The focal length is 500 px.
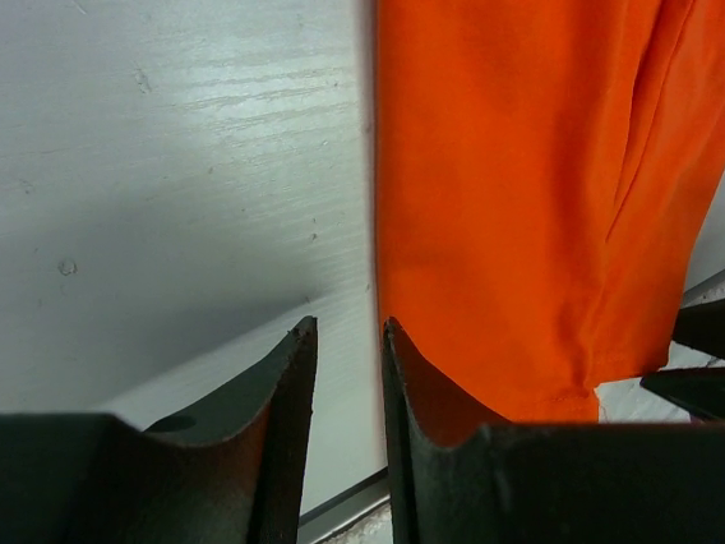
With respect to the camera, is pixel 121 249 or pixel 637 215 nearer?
pixel 121 249

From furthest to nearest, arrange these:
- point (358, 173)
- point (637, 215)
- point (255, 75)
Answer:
1. point (637, 215)
2. point (358, 173)
3. point (255, 75)

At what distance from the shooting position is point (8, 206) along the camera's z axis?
10.5 centimetres

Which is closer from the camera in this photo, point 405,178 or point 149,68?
point 149,68

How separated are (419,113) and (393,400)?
84 mm

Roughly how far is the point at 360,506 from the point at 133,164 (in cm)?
18.4

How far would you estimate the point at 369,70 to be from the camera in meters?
0.134

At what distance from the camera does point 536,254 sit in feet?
0.674

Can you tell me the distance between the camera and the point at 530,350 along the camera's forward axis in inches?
9.18

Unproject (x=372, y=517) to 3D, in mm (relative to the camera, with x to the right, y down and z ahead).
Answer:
(5, 115, 232)

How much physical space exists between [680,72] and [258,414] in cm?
21.8

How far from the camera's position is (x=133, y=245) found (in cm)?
12.3

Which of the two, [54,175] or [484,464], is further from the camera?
[54,175]

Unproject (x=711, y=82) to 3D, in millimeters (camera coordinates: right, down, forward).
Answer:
(157, -85, 217)

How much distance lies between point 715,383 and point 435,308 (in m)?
0.179

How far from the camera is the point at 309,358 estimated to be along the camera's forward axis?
0.428ft

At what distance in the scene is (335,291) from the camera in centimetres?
16.6

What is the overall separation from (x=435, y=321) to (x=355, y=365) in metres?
0.035

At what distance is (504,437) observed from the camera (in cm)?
3.7

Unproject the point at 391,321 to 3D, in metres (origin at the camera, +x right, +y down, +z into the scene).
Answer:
(0.009, 0.015, 0.154)

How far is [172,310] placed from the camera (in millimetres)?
138

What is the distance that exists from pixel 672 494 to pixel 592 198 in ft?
0.618

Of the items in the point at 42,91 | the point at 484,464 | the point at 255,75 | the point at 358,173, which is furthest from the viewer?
the point at 358,173
